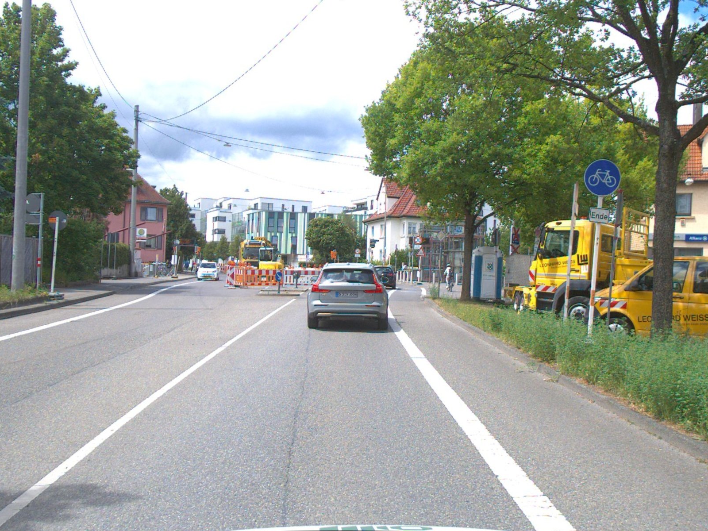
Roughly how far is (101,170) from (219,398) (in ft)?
89.1

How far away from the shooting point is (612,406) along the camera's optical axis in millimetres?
7846

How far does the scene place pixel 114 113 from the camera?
37.4 metres

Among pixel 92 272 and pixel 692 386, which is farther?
pixel 92 272

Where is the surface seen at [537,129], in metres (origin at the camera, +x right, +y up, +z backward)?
(6.71, 4.73, -26.25)

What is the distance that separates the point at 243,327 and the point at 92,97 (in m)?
20.0

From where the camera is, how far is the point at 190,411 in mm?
7188

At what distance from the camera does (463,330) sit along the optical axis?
16.5 m

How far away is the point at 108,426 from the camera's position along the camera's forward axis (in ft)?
21.3

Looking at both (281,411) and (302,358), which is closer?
(281,411)

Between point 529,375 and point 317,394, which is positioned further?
point 529,375

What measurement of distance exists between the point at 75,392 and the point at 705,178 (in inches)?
1808

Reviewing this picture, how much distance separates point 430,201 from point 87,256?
1808cm

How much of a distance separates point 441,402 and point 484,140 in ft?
62.6

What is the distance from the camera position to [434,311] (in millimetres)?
22812

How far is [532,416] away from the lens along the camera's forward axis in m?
7.28

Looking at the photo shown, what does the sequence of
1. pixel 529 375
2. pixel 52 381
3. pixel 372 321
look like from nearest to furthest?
1. pixel 52 381
2. pixel 529 375
3. pixel 372 321

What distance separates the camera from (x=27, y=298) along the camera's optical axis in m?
19.8

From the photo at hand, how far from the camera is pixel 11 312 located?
17.7m

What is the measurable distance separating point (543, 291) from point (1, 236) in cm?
1872

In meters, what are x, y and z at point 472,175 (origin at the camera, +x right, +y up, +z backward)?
(4.25, 3.08, -25.61)

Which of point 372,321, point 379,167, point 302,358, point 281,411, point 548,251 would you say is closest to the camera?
point 281,411

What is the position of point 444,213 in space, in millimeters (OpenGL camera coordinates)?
(4101, 2226, -32397)
